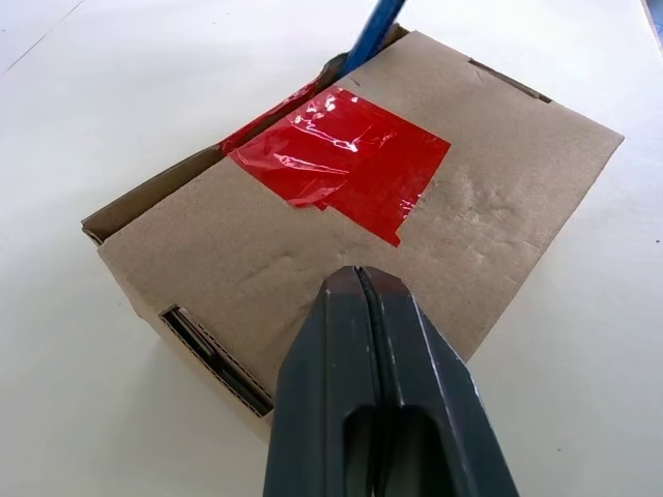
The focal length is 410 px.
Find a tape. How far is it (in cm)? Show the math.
Pixel: (341, 157)
Opposite edges: (274, 124), (418, 198)
Size in pixels = sqrt((418 - 274)^2 + (198 - 124)^2) = 162 px
Physical size: about 5.2 cm
Depth = focal length * physical size / size in pixels = 410 * 5.2 / 162 = 13.2 cm
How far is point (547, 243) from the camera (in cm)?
11.7
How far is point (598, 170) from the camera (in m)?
0.136
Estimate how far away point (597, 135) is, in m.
0.143
